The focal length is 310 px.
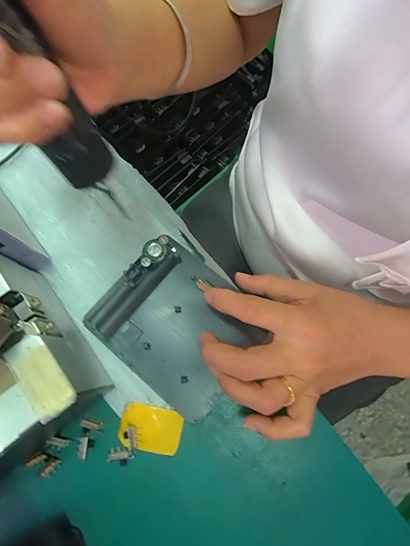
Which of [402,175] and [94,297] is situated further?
[94,297]

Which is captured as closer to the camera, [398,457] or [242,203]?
[242,203]

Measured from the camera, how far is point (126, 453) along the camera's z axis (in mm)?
245

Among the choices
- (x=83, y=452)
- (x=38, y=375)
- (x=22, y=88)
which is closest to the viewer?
(x=22, y=88)

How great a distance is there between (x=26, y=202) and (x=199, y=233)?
0.757 feet

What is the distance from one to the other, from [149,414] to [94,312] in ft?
0.318

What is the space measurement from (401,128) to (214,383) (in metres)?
0.213

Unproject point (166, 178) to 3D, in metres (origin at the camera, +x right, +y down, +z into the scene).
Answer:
(-0.078, -0.189, 0.620)

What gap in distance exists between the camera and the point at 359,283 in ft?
0.886

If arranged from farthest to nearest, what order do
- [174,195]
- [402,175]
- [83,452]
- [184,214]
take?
[174,195] → [184,214] → [83,452] → [402,175]

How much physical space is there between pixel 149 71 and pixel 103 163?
3.35 inches

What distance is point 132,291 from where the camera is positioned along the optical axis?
27.2 cm

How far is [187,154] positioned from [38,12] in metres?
0.518

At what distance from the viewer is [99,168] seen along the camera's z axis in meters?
0.191

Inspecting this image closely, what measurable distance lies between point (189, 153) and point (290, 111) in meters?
0.444

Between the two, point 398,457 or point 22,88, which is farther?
point 398,457

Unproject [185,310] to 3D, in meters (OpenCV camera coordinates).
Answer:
(-0.017, 0.034, 0.279)

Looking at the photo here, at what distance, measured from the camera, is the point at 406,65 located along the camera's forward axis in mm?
149

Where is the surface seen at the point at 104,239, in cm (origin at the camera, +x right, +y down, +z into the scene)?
(-9.6, -3.2, 29.7)

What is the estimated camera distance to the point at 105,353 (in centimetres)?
27.0

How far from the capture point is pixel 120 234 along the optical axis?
300 millimetres

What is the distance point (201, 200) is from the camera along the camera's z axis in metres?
0.495

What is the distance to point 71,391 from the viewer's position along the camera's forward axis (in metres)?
0.187
